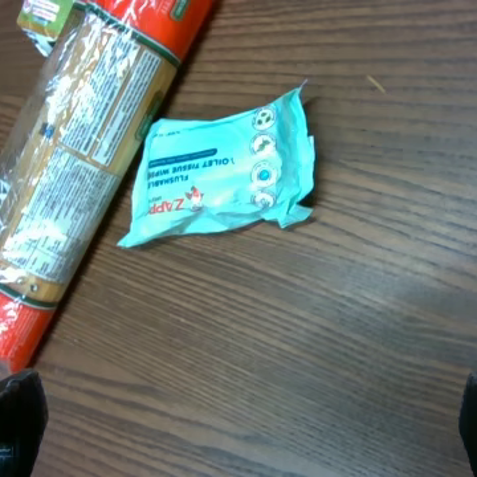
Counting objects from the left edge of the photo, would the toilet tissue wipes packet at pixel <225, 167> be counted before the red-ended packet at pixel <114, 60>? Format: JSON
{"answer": "no"}
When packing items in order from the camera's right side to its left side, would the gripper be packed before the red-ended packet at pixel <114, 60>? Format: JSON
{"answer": "yes"}
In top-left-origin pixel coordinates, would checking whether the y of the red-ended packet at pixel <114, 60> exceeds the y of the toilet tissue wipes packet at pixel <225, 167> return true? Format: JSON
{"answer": "no"}
